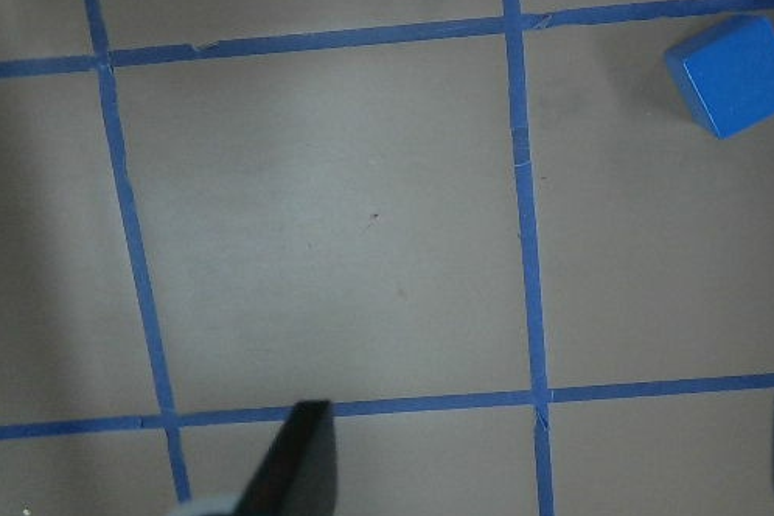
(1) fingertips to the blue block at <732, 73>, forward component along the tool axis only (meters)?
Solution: approx. 0.223 meters
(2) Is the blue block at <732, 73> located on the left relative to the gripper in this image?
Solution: no
